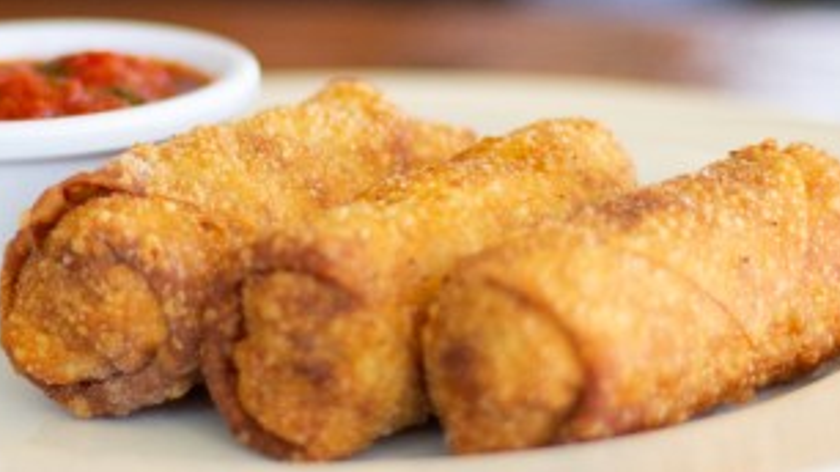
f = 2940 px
How far into the scene is the red marinara sauce at (23, 89), counting from the camera?
around 500 mm
Give the depth of the golden brown egg roll at (185, 240) relative to the camera.
around 440 mm
